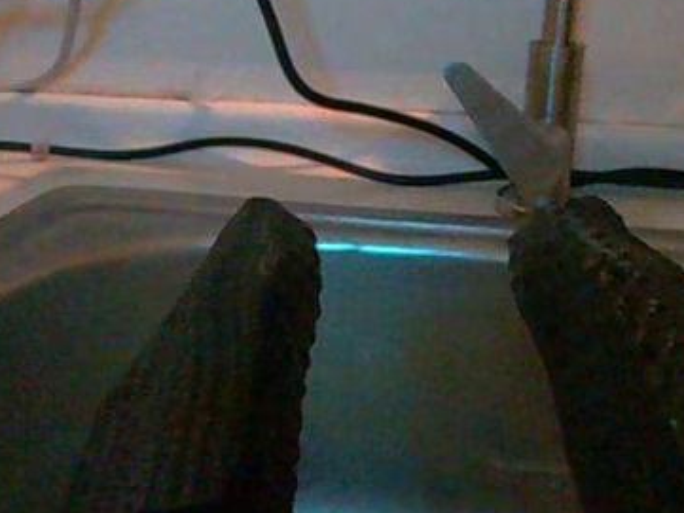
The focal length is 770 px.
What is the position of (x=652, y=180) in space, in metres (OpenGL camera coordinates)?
(0.173, 0.042, -0.418)

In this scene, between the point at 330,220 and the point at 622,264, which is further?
the point at 330,220

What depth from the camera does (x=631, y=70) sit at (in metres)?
0.41

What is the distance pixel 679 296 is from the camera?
0.245ft

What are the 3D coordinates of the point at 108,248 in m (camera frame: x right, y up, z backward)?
(-0.112, 0.005, -0.375)

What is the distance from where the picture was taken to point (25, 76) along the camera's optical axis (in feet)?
1.58

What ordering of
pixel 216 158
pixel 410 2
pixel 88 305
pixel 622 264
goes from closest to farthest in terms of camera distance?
pixel 622 264 → pixel 88 305 → pixel 410 2 → pixel 216 158

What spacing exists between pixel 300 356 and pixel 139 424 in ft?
0.08

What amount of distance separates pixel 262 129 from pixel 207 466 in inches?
16.00

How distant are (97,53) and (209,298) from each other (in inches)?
16.93

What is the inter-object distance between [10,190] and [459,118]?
25.6cm

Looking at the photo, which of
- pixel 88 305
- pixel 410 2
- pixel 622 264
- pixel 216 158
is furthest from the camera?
pixel 216 158

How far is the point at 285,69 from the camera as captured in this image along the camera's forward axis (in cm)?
36.7

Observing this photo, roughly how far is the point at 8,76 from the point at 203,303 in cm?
46.8

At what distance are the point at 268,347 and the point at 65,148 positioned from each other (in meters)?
0.44

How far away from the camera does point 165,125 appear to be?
47.0 centimetres

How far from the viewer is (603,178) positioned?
42.2 cm

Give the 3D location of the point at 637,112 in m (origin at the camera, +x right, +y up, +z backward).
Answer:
(0.166, 0.081, -0.419)

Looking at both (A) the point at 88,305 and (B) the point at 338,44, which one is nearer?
(A) the point at 88,305

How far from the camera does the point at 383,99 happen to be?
1.435ft

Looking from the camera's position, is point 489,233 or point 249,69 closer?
point 489,233

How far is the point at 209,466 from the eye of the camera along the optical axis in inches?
2.48

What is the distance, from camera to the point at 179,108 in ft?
1.53
